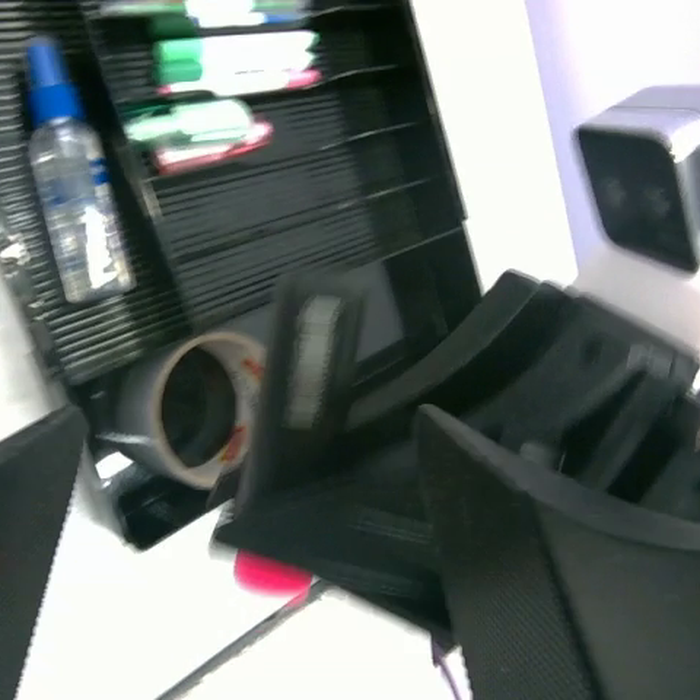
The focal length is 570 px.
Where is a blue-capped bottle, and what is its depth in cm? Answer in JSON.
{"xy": [76, 191], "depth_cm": 28.2}
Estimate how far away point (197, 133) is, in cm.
32.3
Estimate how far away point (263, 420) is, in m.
0.158
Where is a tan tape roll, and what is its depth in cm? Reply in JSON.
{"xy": [200, 423], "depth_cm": 34.8}
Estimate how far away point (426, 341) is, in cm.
46.3
